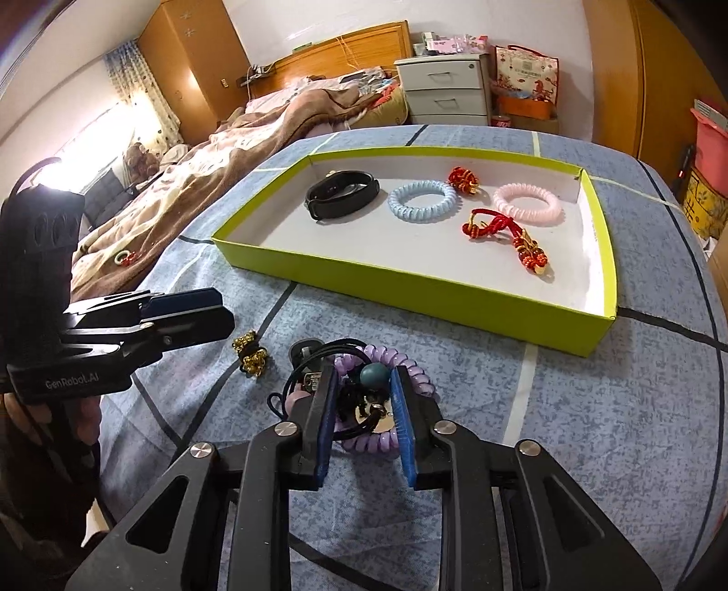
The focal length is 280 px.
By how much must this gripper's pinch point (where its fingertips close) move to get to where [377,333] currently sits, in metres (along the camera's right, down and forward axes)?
(0.007, -0.022, 0.018)

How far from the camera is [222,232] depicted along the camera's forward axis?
0.710 feet

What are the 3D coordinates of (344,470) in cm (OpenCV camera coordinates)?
(-0.8, 7.2, 10.7)

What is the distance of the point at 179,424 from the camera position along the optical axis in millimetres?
137

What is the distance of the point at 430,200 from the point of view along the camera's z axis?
0.678ft

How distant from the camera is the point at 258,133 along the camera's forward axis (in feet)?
3.369

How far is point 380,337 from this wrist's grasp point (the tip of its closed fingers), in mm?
27

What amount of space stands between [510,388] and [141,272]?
2.145 ft

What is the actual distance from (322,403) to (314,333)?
0.232 ft

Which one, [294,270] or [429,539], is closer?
[429,539]

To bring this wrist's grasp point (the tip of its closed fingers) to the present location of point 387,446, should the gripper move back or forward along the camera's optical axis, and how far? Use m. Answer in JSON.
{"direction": "back", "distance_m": 0.026}

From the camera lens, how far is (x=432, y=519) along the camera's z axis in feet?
0.275

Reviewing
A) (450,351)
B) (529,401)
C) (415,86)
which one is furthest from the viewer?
(415,86)

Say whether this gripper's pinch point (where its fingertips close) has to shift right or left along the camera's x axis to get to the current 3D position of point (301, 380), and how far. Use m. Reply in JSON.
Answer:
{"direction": "left", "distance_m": 0.031}

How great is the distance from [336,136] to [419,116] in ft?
3.313

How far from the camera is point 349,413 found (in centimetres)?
11.5

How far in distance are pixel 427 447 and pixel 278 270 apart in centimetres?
15.2

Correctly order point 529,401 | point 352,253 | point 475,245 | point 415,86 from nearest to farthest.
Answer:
point 529,401 < point 475,245 < point 352,253 < point 415,86

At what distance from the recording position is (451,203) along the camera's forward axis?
0.188 metres

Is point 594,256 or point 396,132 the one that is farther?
point 396,132

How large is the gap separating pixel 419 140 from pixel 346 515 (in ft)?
1.202

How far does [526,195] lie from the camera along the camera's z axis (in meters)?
0.182

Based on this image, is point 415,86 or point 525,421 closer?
point 525,421

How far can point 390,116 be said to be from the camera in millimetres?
1038

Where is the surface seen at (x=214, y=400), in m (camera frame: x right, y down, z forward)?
(-0.088, 0.057, 0.144)

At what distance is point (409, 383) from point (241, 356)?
0.100 meters

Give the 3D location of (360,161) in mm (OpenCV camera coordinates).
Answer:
(-2, -143, 252)
